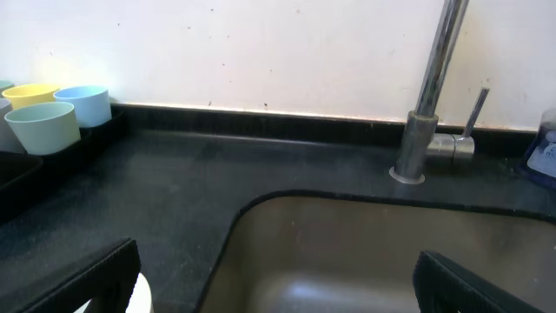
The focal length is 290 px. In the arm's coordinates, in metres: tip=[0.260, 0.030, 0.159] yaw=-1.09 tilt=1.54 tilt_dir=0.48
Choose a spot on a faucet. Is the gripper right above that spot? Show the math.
Faucet: pixel (423, 143)
Going straight down, the gripper lands: below the image
Gap right in the image ≈ 0.184 m
Gap up in the image ≈ 0.266 m
Image right, in the arm's axes = (cos(yaw), sin(yaw)) = (cos(-1.09), sin(-1.09)) = (0.462, -0.887)
Image up, in the arm's axes = (-sin(yaw), cos(yaw)) = (0.887, 0.462)
Move = gap right · image right + gap up · image up = 0.184 · (0.462, -0.887) + 0.266 · (0.887, 0.462) = (0.321, -0.040) m
Goal = tip + move = (0.260, 0.030) + (0.321, -0.040) = (0.581, -0.010) m
Distance to move = √(0.321² + (-0.040)²) = 0.323 m
Lined up (within 0.02 m)? 0.323 ≥ 0.02, so no
